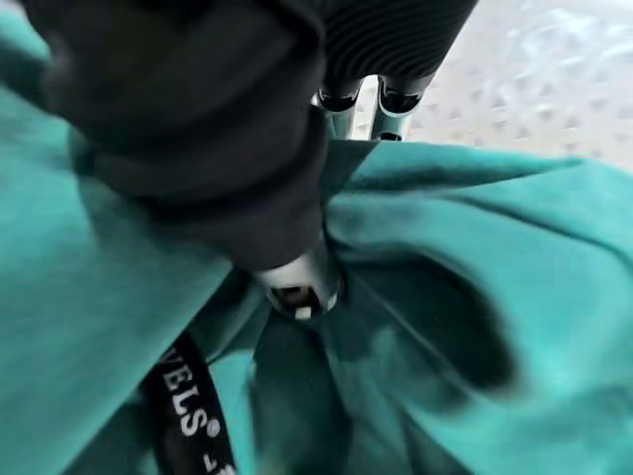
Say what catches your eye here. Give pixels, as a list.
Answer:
- teal cloth (515, 257)

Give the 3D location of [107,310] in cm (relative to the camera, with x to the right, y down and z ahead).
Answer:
(-4.0, 1.2, 6.5)

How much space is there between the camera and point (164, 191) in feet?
0.208

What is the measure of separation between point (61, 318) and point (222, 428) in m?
0.048

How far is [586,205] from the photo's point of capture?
0.087m

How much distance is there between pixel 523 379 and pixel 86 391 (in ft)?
0.309

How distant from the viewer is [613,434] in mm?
70

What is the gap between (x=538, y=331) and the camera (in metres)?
0.077

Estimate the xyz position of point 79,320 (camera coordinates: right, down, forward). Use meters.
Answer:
(-0.046, 0.014, 0.066)

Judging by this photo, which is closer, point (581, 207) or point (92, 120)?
point (92, 120)

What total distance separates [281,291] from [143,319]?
0.113ft

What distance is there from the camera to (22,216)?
84 mm

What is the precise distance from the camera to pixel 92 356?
0.062 meters

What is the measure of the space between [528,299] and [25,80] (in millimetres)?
140

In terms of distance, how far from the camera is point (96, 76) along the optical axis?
0.217 ft

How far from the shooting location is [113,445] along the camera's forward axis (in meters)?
0.073
